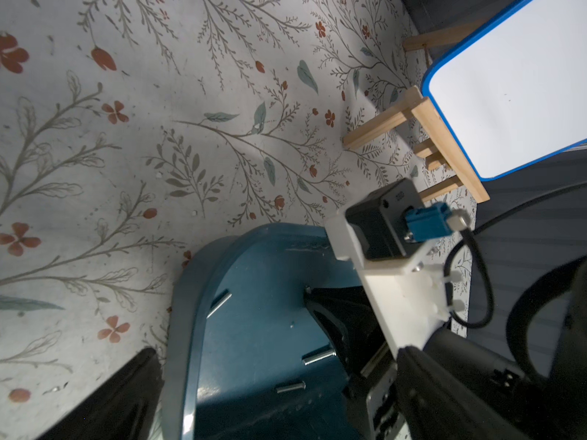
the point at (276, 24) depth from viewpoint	0.213 m
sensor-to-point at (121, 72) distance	0.134 m
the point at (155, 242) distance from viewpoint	0.147 m
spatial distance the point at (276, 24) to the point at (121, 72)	0.139 m
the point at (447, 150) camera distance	0.262 m
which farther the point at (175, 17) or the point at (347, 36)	the point at (347, 36)
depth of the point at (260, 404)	0.201 m
